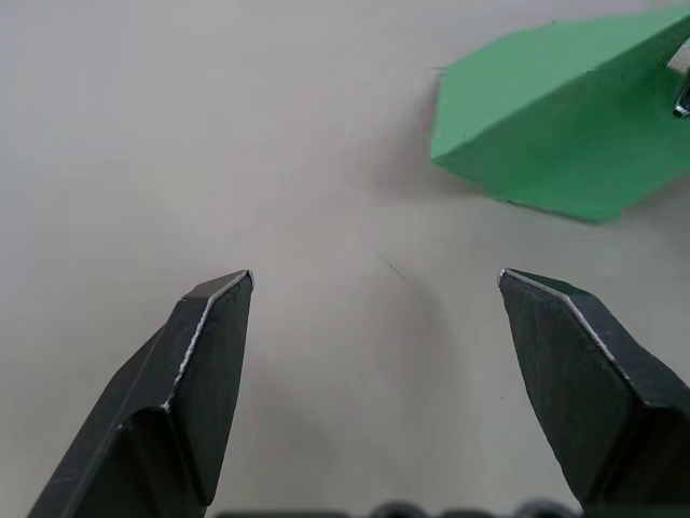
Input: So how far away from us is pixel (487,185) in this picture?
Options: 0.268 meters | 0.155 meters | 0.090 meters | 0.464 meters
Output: 0.155 meters
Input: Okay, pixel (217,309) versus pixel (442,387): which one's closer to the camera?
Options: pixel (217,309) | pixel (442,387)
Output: pixel (217,309)
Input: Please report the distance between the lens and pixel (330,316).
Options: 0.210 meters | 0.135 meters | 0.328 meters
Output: 0.135 meters
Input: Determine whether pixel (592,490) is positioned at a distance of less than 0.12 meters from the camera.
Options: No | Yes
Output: Yes
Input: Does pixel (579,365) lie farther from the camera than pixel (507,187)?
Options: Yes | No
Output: No
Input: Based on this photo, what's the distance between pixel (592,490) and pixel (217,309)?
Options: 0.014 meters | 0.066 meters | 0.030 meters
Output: 0.066 meters
